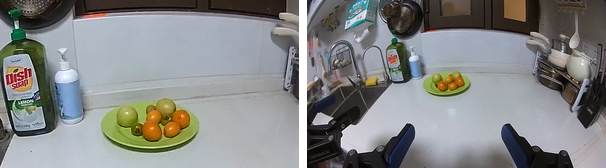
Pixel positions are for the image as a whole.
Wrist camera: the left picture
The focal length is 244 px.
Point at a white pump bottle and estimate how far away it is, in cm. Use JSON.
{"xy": [68, 90], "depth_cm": 55.5}
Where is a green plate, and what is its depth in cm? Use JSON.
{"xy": [116, 134], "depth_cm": 51.5}
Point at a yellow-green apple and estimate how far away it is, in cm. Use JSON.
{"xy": [165, 106], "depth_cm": 56.3}
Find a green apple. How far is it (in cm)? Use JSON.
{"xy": [127, 115], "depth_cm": 54.7}
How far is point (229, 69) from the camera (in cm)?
70.2
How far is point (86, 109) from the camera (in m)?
0.670
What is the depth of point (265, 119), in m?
0.567
